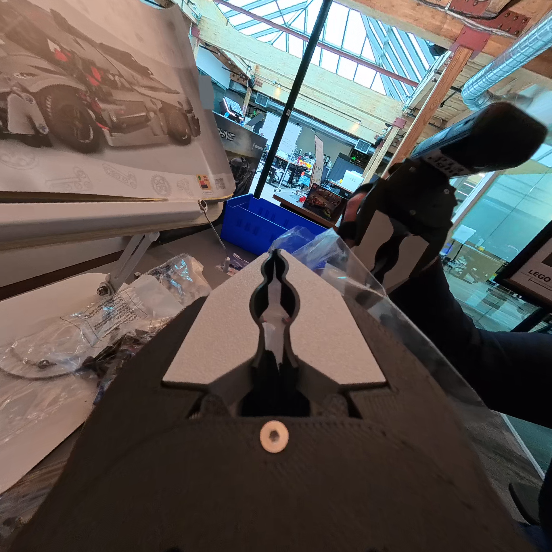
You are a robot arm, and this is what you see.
Input: what depth is the spot at (360, 287) at
Tell me briefly.
Output: Around 0.15 m.
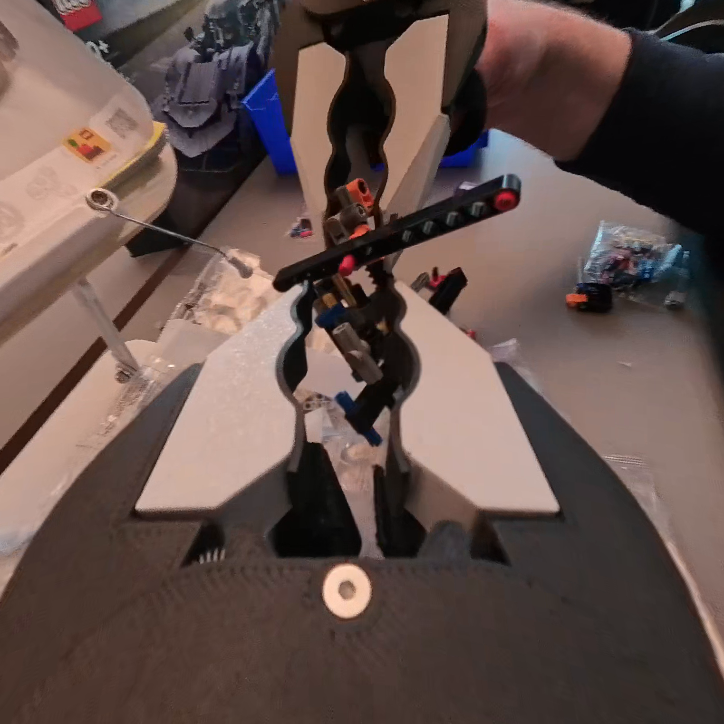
Input: what depth is the assembly @ (350, 334) at
Tell me briefly.
Output: Around 0.14 m.
